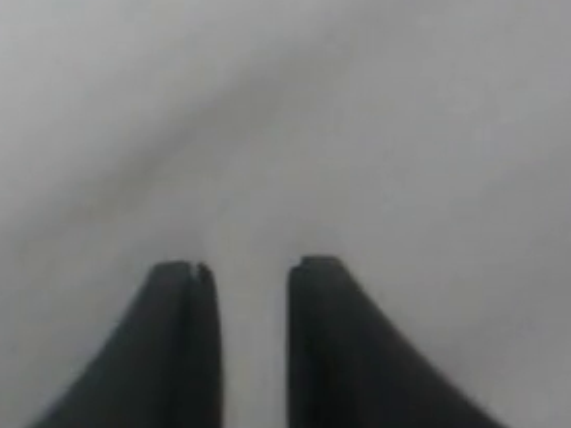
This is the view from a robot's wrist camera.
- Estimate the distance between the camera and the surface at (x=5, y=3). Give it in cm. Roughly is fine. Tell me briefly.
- Its depth is about 22 cm.
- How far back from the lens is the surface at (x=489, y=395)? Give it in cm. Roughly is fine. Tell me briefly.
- 25 cm from the camera.
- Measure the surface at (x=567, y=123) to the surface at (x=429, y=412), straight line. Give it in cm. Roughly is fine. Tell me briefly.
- Around 17 cm, point to point.
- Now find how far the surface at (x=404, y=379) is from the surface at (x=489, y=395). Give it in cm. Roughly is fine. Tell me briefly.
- Straight line: 17 cm.
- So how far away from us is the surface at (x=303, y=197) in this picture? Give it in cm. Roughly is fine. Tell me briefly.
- The surface at (x=303, y=197) sits about 23 cm away.
